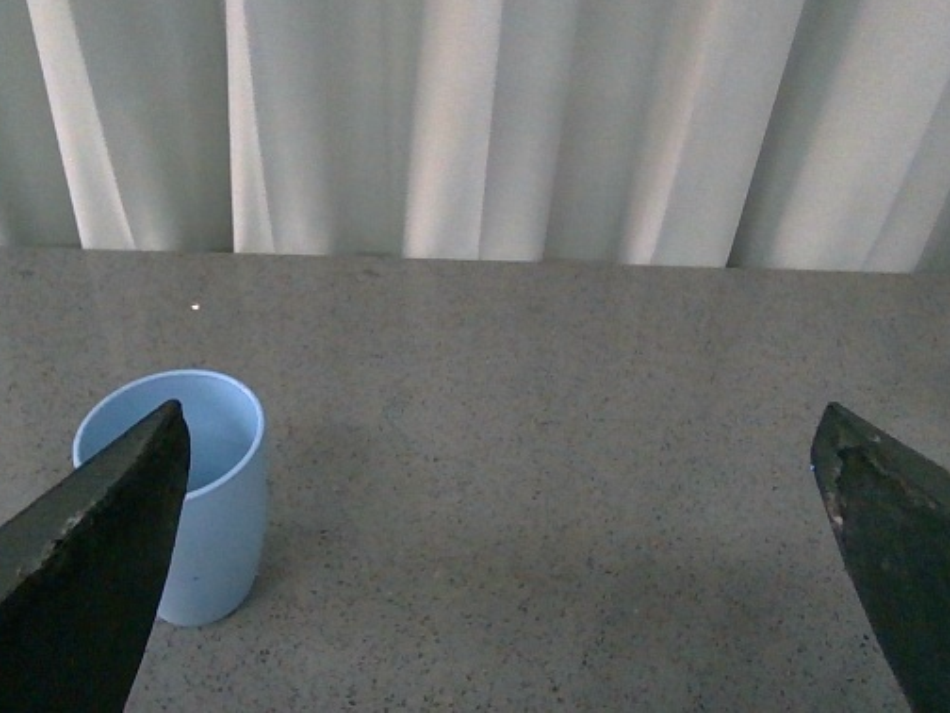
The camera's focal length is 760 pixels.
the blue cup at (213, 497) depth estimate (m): 0.30
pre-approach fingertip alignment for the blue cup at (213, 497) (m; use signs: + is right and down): (-0.09, 0.16)
